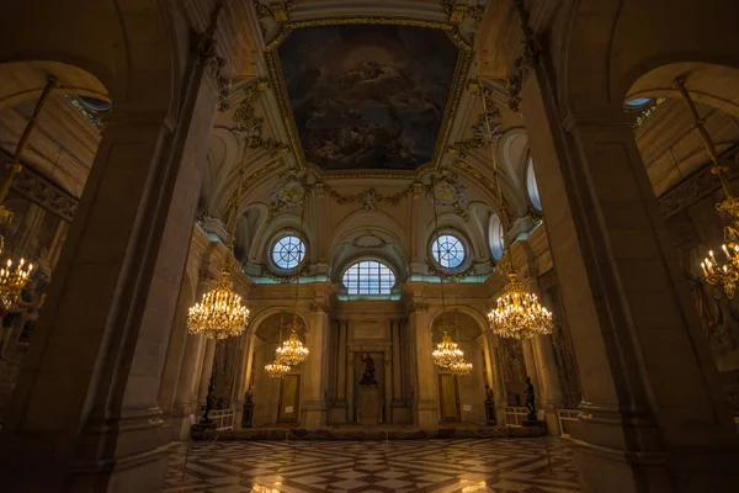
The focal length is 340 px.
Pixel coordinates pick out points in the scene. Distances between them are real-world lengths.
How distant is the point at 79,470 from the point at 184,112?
3896mm

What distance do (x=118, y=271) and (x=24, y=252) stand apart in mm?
5467

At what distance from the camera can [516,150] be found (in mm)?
12391

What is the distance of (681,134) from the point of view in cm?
700

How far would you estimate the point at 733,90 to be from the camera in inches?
188

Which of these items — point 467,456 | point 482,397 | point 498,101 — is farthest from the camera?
point 482,397

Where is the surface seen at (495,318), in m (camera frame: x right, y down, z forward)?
(2.97, 1.70, 8.00)

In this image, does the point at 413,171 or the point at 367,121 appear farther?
the point at 413,171

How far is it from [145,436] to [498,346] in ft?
51.0

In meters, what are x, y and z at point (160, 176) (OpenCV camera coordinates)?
(-2.45, -0.82, 3.98)

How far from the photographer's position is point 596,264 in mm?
3541

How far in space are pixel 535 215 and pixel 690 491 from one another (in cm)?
1081

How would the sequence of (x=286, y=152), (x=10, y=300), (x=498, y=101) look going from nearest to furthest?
(x=10, y=300) < (x=498, y=101) < (x=286, y=152)

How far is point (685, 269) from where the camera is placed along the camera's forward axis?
22.5ft

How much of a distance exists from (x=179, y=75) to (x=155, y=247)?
7.58 feet

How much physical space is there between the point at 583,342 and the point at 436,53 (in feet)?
29.9

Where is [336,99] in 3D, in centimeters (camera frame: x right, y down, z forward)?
(-110, -496, 1145)

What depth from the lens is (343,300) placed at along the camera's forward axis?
19906 millimetres

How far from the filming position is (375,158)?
1454cm

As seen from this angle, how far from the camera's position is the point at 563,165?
411cm

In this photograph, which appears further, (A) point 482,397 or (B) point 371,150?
(A) point 482,397

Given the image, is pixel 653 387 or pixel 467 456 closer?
pixel 653 387

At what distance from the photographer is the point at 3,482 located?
2.65 meters
